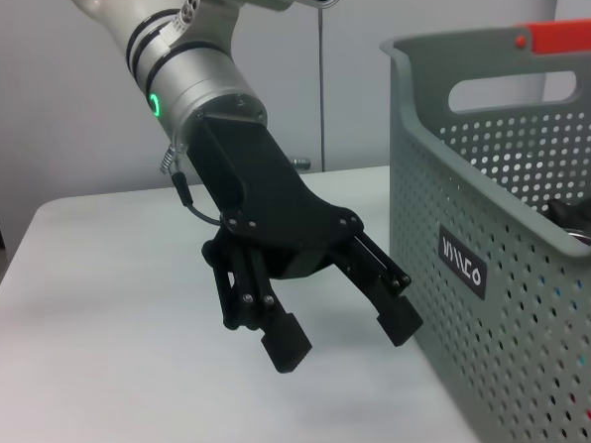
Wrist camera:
For this image, determine the depth of the point at <327, 86>. Answer: About 27.4 inches.
In this photo, does the point at <98, 136> lie less than 50 inches from the point the shot was taken from? Answer: Yes.
hey which is further back, the point at <354, 426> or the point at <566, 45> Answer: The point at <566, 45>.
Can you tell if the point at <552, 187> is closer to the camera than the point at <171, 360>? Answer: No.
How far does the point at <508, 171> lie from the point of view of this shot? Answer: About 20.0 inches.
Estimate the true distance between the point at <327, 86> and the point at <566, 45>. Answer: About 11.2 inches.
For the log: distance between the point at <508, 171> and the point at <171, 360>? Answer: About 12.3 inches.
